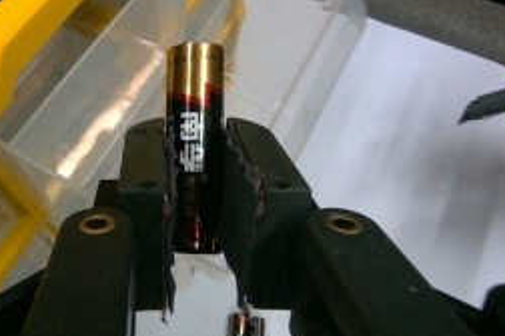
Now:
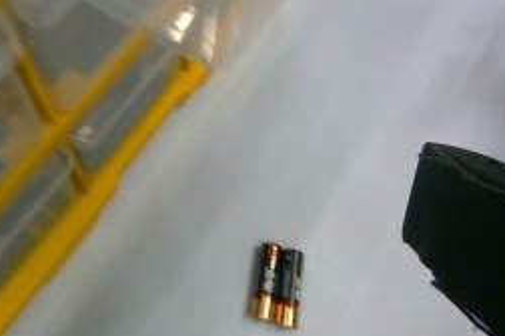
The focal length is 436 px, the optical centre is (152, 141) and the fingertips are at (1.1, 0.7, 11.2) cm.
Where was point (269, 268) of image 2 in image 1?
[239, 334]
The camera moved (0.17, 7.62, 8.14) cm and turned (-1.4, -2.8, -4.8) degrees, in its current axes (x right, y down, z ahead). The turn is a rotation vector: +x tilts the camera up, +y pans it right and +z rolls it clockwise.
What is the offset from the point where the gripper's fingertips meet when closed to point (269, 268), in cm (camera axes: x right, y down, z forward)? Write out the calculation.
Same point in image 1: (239, 334)
Lens distortion: small
Corrected for the turn = (239, 334) rotated by (1.4, 2.8, 4.8) degrees = (244, 331)
Disparity in y = 331 - 268 = 63 px
Pixels from centre = 331 - 141 = 190 px
Depth = (focal length * move down - pixels from centre * move ahead) / disparity = (436 * 7.62 - 190 * 8.14) / 63 = (3322.32 - 1546.6) / 63 = 1775.72 / 63 = 28.2 cm
Right of the camera = (x - centre x) * depth / focal length = (269 - 152) * 28.2 / 436 = 7.6 cm
Down from the camera = (y - centre y) * depth / focal length = (268 - 141) * 28.2 / 436 = 8.2 cm
From the fingertips = (right, down, depth) - fingertips = (7.6, 8.2, 28.2) - (1.1, 0.7, 11.2) = (6.5, 7.5, 17.0) cm
Between the fingers? no
